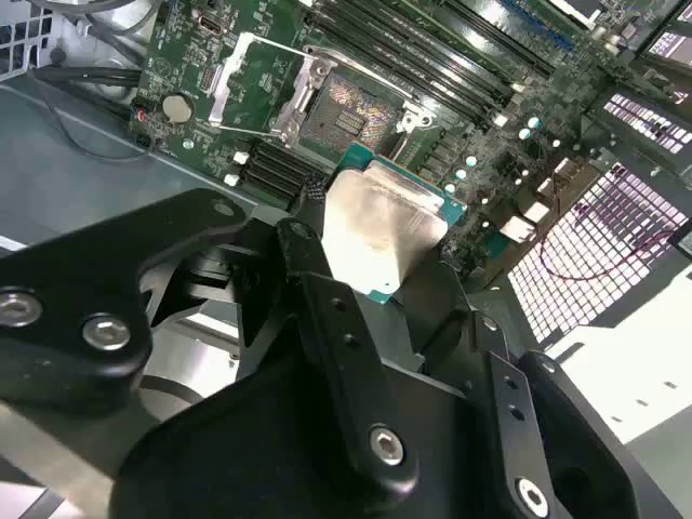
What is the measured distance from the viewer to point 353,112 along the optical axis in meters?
0.30

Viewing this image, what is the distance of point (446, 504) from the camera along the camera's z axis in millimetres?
64

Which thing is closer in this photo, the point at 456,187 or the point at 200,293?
the point at 200,293

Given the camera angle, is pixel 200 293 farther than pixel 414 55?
No

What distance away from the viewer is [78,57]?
306mm

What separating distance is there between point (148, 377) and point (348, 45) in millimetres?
311

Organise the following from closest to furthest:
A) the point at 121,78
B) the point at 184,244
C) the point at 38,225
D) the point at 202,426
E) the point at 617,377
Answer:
1. the point at 202,426
2. the point at 184,244
3. the point at 38,225
4. the point at 121,78
5. the point at 617,377

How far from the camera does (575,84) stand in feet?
0.95

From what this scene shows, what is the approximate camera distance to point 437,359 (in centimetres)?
10.8

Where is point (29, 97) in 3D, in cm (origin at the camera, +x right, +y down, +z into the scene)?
(-22.1, -11.3, 29.9)

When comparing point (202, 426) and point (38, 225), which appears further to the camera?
point (38, 225)

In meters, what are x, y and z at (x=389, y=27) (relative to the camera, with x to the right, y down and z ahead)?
(0.029, -0.147, 0.272)

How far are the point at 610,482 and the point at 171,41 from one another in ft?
1.05

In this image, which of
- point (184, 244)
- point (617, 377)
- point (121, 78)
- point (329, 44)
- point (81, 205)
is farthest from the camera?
point (617, 377)

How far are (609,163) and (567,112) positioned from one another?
4.7 centimetres

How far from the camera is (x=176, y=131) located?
31.9 centimetres

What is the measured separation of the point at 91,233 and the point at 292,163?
262 millimetres

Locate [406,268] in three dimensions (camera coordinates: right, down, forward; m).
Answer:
(0.022, 0.004, 0.149)

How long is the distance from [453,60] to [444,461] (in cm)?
27.4

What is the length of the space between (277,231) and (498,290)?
0.882 ft

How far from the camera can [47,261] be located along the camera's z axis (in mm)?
67

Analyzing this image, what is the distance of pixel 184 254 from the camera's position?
0.09 meters

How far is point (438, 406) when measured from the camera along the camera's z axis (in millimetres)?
82
